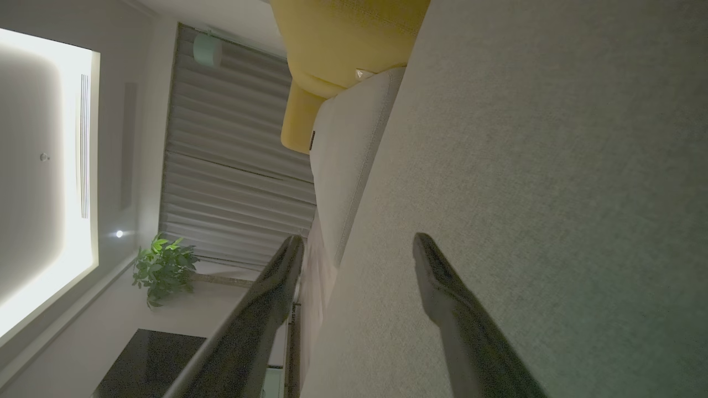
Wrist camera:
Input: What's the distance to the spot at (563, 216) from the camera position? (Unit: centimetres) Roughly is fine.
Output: I'd estimate 13cm.
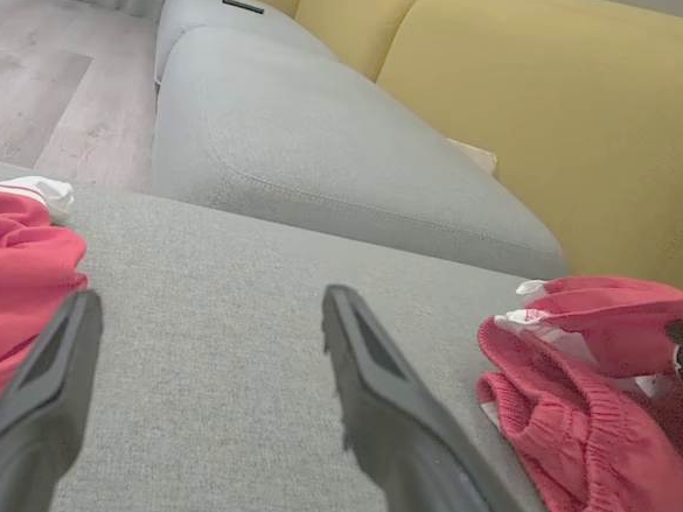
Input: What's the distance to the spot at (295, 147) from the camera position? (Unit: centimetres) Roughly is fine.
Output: I'd estimate 77cm.
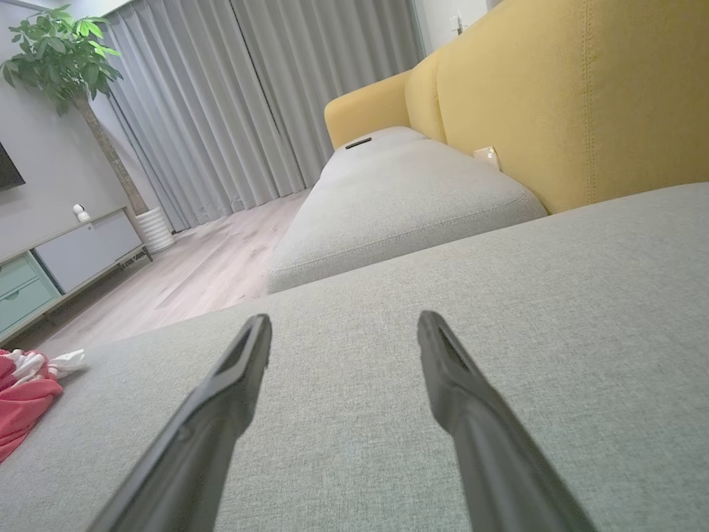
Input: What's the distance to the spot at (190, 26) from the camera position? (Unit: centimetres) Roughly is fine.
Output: I'd estimate 342cm.
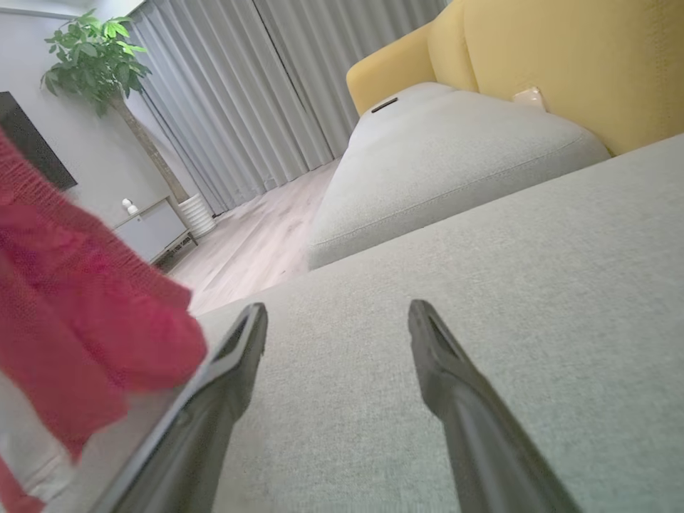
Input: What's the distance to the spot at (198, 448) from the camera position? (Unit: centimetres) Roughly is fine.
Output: I'd estimate 6cm.
